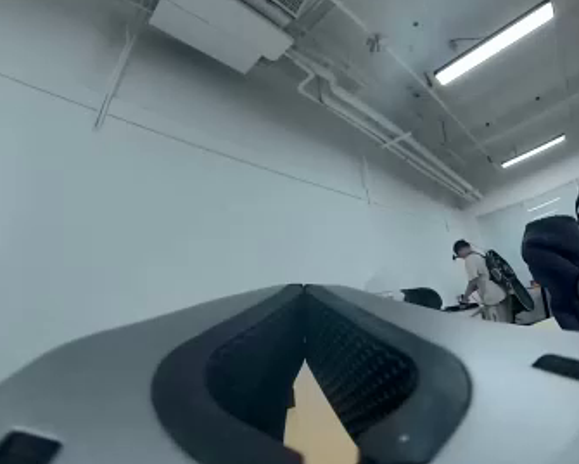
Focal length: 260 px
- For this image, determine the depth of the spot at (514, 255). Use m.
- That's 4.642 metres.
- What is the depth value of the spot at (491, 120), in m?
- That's 3.766 metres.
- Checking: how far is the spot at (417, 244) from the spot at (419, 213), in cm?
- Around 58.2 centimetres, point to point.
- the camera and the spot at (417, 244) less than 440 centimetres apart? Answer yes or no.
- Yes.
